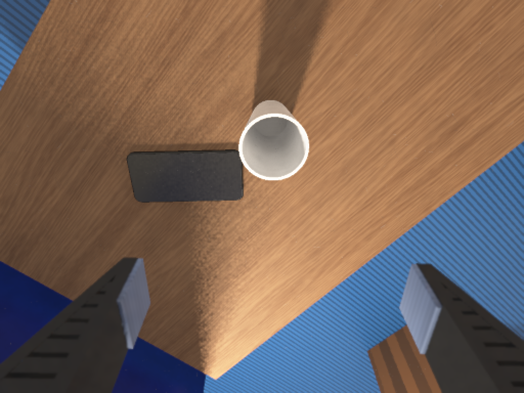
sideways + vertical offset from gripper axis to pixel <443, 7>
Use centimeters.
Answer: Right 20.2 cm and up 7.3 cm
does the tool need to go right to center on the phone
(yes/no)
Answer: No
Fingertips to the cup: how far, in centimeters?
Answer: 35.8 cm
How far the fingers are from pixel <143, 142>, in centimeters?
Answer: 41.5 cm
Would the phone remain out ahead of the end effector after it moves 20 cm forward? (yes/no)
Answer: Yes
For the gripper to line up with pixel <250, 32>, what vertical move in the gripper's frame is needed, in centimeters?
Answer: Up 4.8 cm
